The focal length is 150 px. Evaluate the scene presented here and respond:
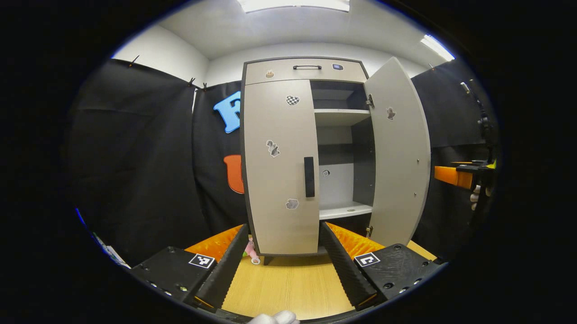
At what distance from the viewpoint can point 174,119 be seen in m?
0.706

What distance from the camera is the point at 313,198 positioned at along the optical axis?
1.592ft

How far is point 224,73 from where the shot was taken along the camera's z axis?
1.114 meters

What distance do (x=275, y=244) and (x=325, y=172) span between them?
483mm

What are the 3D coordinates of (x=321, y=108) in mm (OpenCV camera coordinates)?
(185, -337, 698)

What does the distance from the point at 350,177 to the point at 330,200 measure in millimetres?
191

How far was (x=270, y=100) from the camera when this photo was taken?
45.9 cm

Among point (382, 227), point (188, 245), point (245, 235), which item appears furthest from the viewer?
point (188, 245)

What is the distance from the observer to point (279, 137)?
46.9 cm

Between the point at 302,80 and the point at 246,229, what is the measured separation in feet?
1.781

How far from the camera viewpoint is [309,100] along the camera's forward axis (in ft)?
1.497

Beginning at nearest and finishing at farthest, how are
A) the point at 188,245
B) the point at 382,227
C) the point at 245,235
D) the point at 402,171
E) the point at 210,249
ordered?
the point at 210,249
the point at 245,235
the point at 402,171
the point at 382,227
the point at 188,245

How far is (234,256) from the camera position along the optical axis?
0.090 m

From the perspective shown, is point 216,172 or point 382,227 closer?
point 382,227

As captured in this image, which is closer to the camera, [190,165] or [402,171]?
[402,171]

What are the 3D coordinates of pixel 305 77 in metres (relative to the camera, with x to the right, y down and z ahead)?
(0.073, -0.372, 0.448)

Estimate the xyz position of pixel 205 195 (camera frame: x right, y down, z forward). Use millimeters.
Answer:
(-625, 280, 963)

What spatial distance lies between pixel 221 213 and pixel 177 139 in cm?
69.5

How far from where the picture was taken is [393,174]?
0.352 meters

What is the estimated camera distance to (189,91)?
78.9cm

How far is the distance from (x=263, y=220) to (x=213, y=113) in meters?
0.924

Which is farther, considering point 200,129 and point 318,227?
point 200,129

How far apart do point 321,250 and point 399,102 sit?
69.2cm
